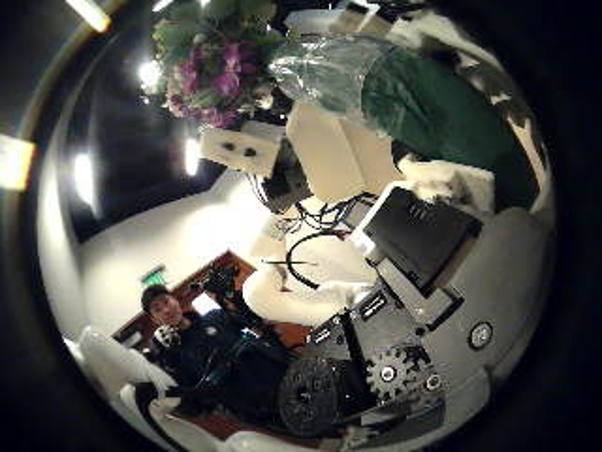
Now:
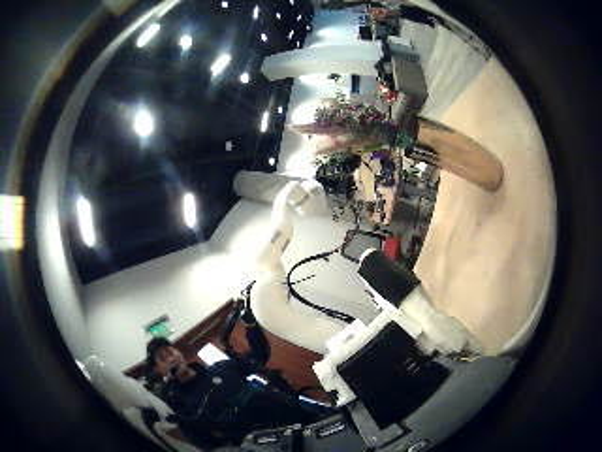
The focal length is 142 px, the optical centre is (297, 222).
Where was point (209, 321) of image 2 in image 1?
[206, 270]
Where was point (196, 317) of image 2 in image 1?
[193, 267]
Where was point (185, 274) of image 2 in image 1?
[184, 224]
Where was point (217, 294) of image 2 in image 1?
[215, 244]
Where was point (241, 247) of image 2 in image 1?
[242, 199]
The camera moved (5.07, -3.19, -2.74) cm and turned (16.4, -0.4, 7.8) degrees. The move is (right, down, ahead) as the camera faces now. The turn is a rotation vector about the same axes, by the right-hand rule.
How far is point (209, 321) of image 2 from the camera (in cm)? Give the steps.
In image 1: (206, 270)
Lens distortion: too large to triangulate
Depth ≈ 103.4 cm
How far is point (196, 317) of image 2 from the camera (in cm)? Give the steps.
In image 1: (193, 267)
Lens distortion: too large to triangulate
Depth ≈ 108.3 cm
